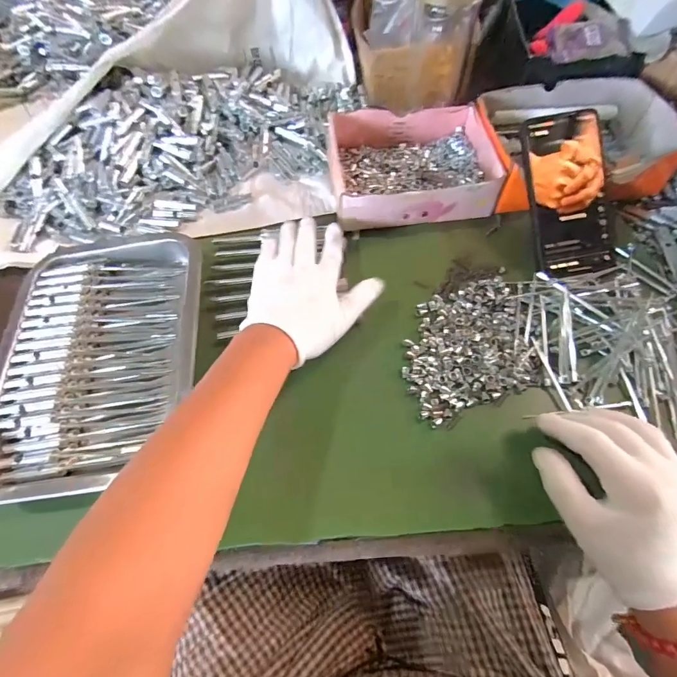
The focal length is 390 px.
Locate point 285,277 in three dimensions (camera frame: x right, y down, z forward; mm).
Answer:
(-51, -59, 374)

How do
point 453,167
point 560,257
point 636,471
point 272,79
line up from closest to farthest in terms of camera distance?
1. point 636,471
2. point 560,257
3. point 453,167
4. point 272,79

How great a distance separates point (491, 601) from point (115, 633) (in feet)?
1.160

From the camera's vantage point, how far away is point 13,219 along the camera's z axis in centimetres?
47.7

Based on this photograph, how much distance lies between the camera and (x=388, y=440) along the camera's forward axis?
1.104ft

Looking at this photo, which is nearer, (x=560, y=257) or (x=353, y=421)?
(x=353, y=421)

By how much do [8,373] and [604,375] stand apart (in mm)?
535

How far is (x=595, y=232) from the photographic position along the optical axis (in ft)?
1.273

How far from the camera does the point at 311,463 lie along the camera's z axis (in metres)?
0.329

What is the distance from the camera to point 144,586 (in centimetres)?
19.0

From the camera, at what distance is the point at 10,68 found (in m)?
0.623

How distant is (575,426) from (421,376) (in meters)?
0.125

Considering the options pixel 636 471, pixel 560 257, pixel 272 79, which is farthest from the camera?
pixel 272 79

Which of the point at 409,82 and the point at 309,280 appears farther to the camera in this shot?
the point at 409,82

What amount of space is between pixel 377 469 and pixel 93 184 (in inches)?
18.20

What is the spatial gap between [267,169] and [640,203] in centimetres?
44.6

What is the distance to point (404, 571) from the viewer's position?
43.0 cm

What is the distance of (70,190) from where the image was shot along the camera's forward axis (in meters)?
0.467

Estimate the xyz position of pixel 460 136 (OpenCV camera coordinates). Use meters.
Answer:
(0.148, -0.245, 0.467)

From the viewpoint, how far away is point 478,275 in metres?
0.402

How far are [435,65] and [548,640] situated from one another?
62.1 centimetres

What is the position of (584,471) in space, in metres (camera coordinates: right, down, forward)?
(0.173, 0.094, 0.271)
